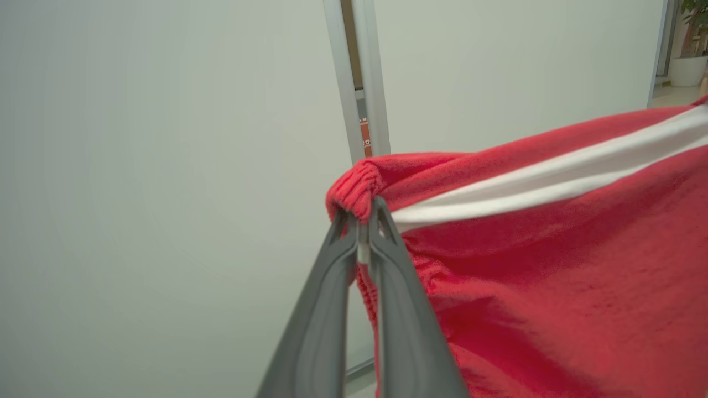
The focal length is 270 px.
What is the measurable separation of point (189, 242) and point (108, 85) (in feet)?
0.941

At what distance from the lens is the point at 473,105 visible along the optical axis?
0.593 meters

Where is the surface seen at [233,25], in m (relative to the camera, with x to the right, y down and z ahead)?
(-0.195, -0.267, 0.429)

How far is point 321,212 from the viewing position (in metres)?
0.560

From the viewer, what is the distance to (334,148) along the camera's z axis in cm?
53.2

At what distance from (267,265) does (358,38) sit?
1.575ft

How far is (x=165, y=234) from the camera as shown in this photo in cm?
48.0

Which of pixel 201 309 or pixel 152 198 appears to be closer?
pixel 152 198

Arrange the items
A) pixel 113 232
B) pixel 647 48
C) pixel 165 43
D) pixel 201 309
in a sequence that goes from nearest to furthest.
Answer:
pixel 165 43
pixel 113 232
pixel 201 309
pixel 647 48

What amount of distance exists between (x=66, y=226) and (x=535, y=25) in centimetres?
99.9

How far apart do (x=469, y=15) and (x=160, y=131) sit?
618 millimetres

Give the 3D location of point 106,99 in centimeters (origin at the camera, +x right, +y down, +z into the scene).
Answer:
(-38.5, -14.0, 40.2)

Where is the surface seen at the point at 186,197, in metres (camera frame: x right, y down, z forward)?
(-0.298, 0.014, 0.475)

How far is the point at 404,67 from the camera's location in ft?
1.728

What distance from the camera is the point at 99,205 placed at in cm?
43.6

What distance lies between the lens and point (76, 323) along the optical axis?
472 mm

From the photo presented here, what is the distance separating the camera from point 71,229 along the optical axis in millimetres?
430

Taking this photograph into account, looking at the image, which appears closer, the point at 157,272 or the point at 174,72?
the point at 174,72

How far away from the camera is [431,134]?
58.0cm

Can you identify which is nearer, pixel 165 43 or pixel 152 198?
pixel 165 43

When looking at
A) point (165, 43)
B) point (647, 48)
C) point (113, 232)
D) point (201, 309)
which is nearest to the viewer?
point (165, 43)

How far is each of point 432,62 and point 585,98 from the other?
1.573ft

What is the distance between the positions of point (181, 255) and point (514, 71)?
800 mm
